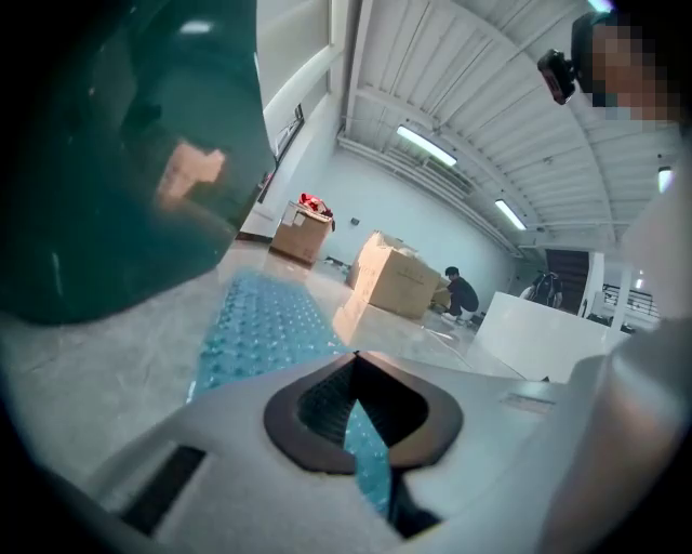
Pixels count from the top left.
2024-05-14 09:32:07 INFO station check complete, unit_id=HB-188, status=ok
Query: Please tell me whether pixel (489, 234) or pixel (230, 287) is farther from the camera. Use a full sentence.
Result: In terms of distance to the camera, between pixel (489, 234) and pixel (230, 287) the larger belongs to pixel (489, 234).
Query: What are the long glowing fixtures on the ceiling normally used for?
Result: Lighting the room
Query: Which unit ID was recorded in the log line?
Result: The unit ID recorded is HB-188.
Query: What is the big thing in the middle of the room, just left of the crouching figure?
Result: A cardboard box
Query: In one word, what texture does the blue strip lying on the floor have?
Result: Bumpy
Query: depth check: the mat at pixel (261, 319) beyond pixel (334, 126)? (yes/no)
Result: no
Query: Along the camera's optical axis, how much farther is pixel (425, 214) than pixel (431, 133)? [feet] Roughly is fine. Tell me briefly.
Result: Relative to pixel (431, 133), pixel (425, 214) is further back by 6 feet.
